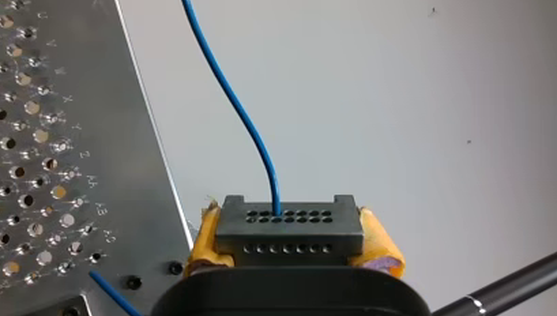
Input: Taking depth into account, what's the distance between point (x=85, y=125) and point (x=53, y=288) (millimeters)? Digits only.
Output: 111
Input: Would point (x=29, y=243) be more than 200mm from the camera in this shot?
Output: yes
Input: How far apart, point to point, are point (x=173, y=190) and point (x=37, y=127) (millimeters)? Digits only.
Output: 98
